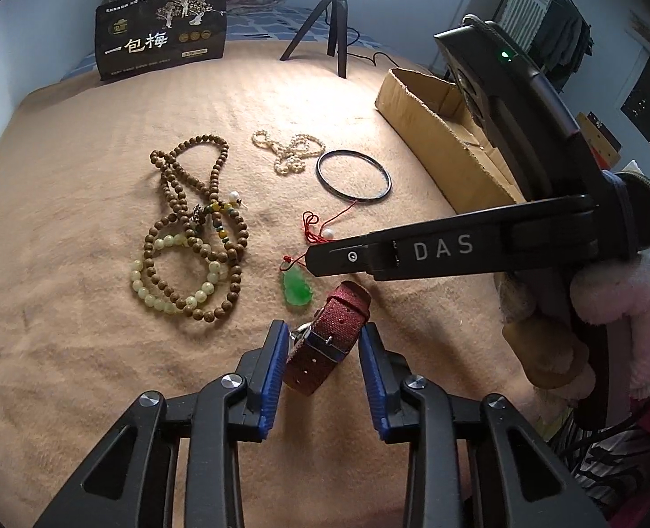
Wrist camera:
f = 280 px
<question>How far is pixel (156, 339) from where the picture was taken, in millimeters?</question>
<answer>137 millimeters or so.</answer>
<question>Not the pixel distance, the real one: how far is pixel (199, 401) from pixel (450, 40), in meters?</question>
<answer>Close to 0.152 meters.</answer>
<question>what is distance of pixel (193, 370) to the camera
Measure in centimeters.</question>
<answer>I'd say 13.4 centimeters.</answer>
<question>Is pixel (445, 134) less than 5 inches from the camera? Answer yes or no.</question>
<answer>No.</answer>
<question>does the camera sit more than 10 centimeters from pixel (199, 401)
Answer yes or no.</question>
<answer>No.</answer>
